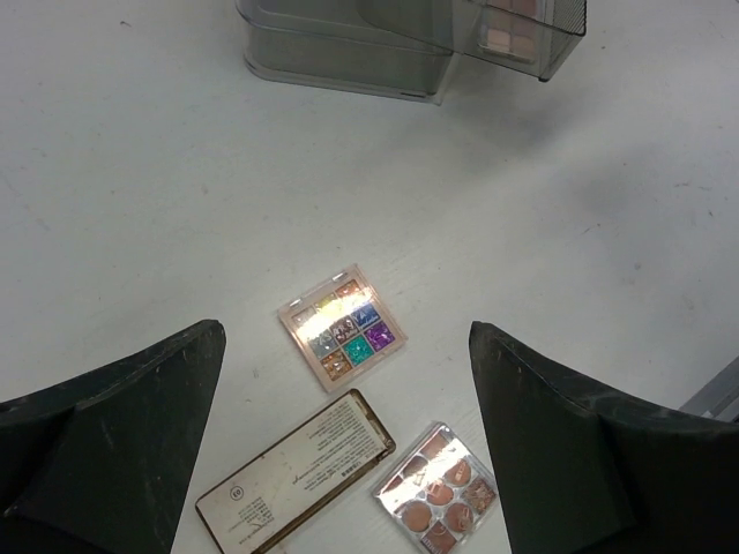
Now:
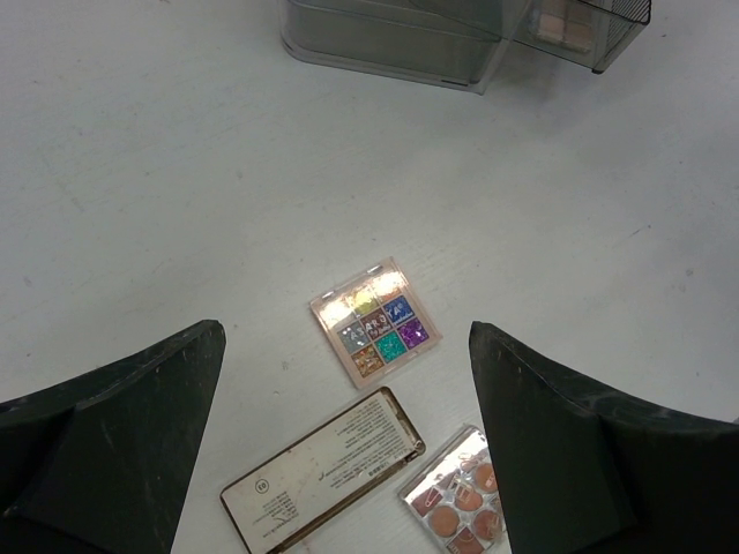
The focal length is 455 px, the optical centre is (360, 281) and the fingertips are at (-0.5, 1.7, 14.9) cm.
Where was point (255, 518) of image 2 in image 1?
[231, 525]
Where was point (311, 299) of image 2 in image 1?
[279, 307]
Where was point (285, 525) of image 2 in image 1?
[261, 530]
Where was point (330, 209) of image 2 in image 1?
[295, 220]
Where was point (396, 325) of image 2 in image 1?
[363, 329]
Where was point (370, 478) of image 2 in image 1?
[343, 478]
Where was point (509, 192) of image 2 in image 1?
[467, 197]
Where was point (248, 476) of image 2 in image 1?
[223, 483]
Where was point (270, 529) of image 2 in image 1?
[246, 535]
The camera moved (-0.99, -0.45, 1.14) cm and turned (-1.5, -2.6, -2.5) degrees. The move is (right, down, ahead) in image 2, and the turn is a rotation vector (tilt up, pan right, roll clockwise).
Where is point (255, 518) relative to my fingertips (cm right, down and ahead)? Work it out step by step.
Same point in image 1: (231, 525)
Lens distortion: small
With the camera's turn undone = (231, 525) rotated by (1.5, 2.6, 2.5) degrees = (245, 502)
Parallax in y = 502 - 518 = -16 px
Pixels from centre = 502 - 281 = 221 px
Depth = (focal length * move down - pixels from centre * move ahead) / parallax = (455 * (-0.45) - 221 * 1.14) / (-16) = (-204.75 - 251.94) / (-16) = -456.69 / (-16) = 28.5 cm
Right of the camera ~ -6.7 cm
Down from the camera ~ 15.0 cm
From the fingertips = (right, down, depth) - fingertips = (-6.7, 15.0, 28.5) - (-0.5, 1.7, 14.9) = (-6.2, 13.3, 13.6) cm
Between the fingers? no
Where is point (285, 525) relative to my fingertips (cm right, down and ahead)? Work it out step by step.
Same point in image 1: (261, 530)
Lens distortion: small
With the camera's turn undone = (261, 530) rotated by (1.5, 2.6, 2.5) degrees = (273, 509)
Parallax in y = 509 - 525 = -16 px
Pixels from centre = 509 - 281 = 228 px
Depth = (focal length * move down - pixels from centre * move ahead) / parallax = (455 * (-0.45) - 228 * 1.14) / (-16) = (-204.75 - 259.92) / (-16) = -464.67 / (-16) = 29.0 cm
Right of the camera ~ -4.9 cm
Down from the camera ~ 15.7 cm
From the fingertips = (right, down, depth) - fingertips = (-4.9, 15.7, 29.0) - (-0.5, 1.7, 14.9) = (-4.4, 14.0, 14.1) cm
Between the fingers? no
